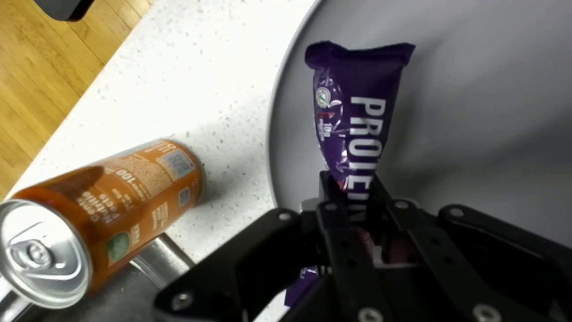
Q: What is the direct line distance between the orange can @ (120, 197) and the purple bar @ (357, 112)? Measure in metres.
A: 0.120m
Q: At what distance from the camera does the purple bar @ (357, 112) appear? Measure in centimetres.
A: 13.4cm
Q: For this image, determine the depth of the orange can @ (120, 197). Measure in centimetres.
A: 16.0cm
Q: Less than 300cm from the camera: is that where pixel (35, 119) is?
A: yes
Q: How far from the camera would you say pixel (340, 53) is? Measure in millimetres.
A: 132mm
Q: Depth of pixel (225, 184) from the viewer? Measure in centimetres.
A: 23.2cm
